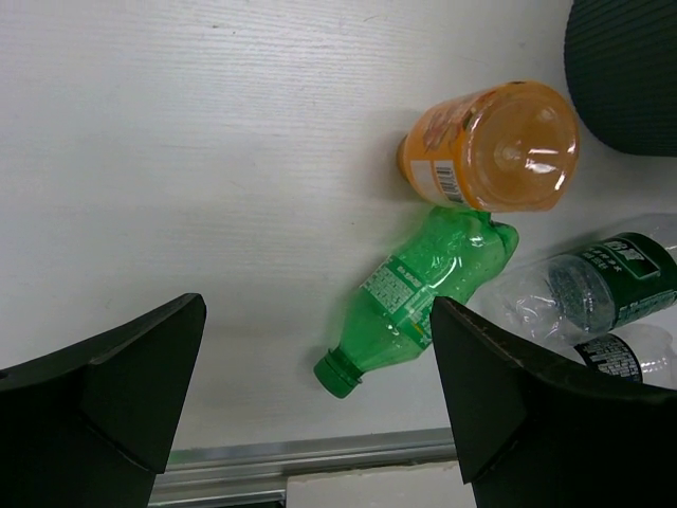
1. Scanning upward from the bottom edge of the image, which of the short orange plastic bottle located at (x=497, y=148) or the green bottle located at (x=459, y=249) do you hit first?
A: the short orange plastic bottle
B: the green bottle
B
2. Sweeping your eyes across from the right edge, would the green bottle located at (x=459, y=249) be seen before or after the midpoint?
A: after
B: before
B
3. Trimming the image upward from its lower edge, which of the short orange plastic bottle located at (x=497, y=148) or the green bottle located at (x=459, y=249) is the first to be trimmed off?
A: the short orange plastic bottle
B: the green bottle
B
